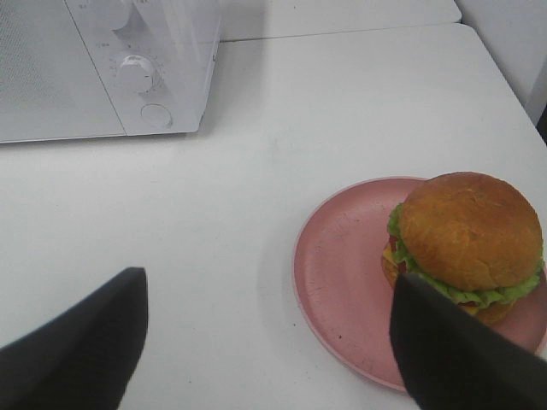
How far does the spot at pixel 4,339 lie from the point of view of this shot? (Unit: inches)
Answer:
It's about 15.4 inches away.
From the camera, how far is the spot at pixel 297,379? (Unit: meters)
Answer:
About 0.334 meters.
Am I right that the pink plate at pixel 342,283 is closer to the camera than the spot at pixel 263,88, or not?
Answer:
Yes.
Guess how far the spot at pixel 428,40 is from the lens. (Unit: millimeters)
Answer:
About 633 millimeters from the camera.
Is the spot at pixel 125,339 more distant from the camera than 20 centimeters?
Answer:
No.
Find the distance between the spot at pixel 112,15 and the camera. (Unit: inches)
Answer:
Roughly 16.0 inches from the viewpoint.
